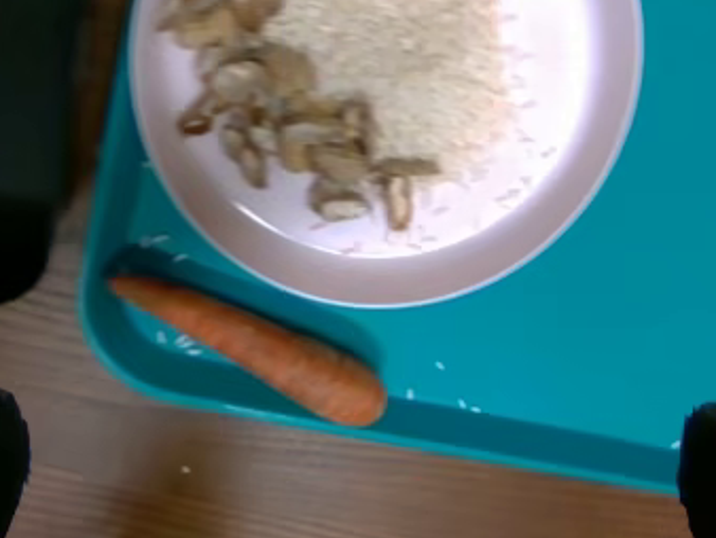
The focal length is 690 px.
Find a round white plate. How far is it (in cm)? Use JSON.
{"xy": [492, 217], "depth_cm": 29.1}
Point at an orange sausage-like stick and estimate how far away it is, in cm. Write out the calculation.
Location: (318, 375)
Opposite edges: (119, 278), (382, 410)
Size in the image = sqrt((382 - 119)^2 + (410 - 278)^2) = 294 px
Actual size: about 12.2 cm
Distance = focal length * actual size / size in the image = 690 * 12.2 / 294 = 28.6 cm
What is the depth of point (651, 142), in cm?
29.2
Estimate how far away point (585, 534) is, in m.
0.362
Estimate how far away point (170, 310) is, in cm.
27.5
